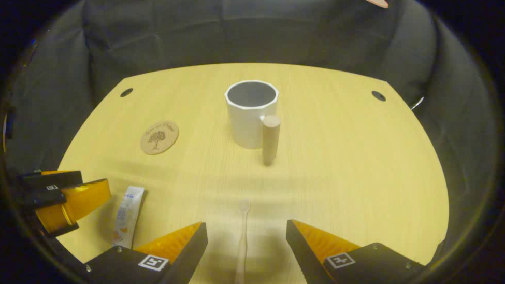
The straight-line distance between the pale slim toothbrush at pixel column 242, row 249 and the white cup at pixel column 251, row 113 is 0.213 m.
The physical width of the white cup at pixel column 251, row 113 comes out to 0.067 m.
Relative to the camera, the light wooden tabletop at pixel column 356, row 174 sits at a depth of 0.248 m.
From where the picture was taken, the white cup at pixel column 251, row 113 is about 0.224 m away.
